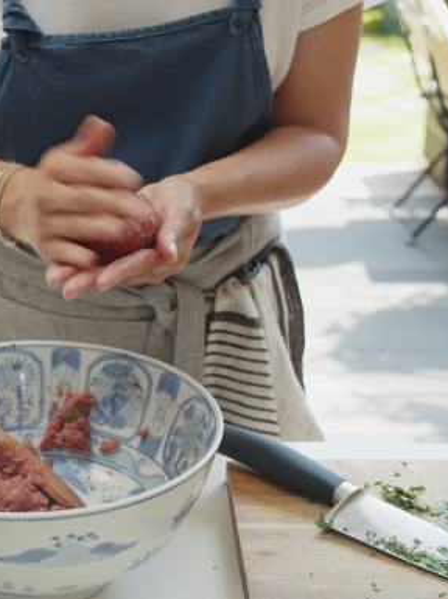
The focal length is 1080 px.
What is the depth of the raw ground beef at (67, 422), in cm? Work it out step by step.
Endpoints: (67, 392), (67, 452)
Physical size ~ 4.8 cm
Apparent size = 452 - 392 = 60 px
Distance from the camera = focal length * physical size / apparent size = 1080 * 4.8 / 60 = 86.4 cm
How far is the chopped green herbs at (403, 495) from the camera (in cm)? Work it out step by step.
Endpoints: (375, 483), (431, 511)
Physical size ~ 4.8 cm
Apparent size = sqrt((431 - 375)**2 + (511 - 483)**2) = 63 px
Distance from the camera = focal length * physical size / apparent size = 1080 * 4.8 / 63 = 82.3 cm
